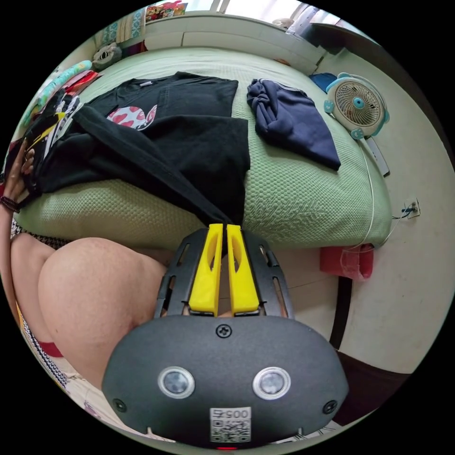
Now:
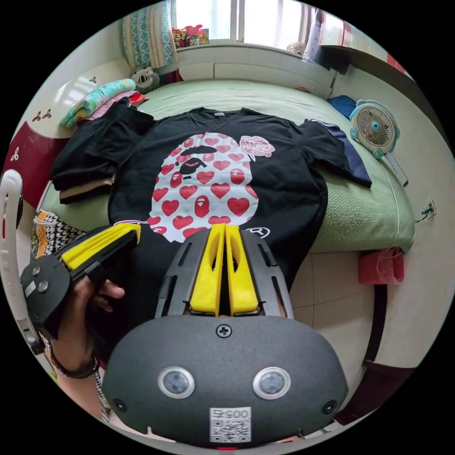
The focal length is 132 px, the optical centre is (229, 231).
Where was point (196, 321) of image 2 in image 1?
on the gripper
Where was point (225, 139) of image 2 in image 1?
[135, 112]
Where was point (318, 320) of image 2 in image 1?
hidden
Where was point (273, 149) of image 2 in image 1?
hidden
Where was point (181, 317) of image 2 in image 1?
on the gripper
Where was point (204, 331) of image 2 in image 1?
on the gripper
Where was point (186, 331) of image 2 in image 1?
on the gripper
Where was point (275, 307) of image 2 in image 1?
on the gripper
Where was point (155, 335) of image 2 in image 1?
on the gripper
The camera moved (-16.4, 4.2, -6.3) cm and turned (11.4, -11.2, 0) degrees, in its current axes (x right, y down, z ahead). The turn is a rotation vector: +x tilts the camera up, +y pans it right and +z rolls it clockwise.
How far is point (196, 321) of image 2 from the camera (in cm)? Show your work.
In image 1: it moves with the camera, so can't triangulate
Depth: about 4.8 cm
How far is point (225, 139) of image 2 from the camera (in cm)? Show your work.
In image 1: (135, 112)
Lens distortion: too large to triangulate
Depth: about 33.6 cm
